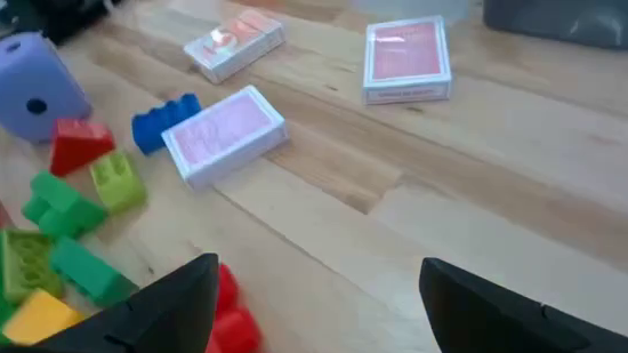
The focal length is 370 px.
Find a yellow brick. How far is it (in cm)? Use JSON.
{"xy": [46, 315], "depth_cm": 22.2}
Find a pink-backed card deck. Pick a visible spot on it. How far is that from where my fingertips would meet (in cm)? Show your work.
Where the fingertips would meet: pixel (320, 269), depth ≈ 10.9 cm
Pink-backed card deck: pixel (408, 75), depth ≈ 28.9 cm
Forward = object depth - fingertip depth = 28.9 - 10.9 = 18.0 cm
Right of the fingertips ≈ 8.6 cm
Down from the fingertips ≈ -12.1 cm
Distance = √(forward² + right² + down²) = √(18.0² + 8.6² + (-12.1)²) = 23.3 cm
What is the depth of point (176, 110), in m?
0.332
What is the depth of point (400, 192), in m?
0.250
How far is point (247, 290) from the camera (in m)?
0.235
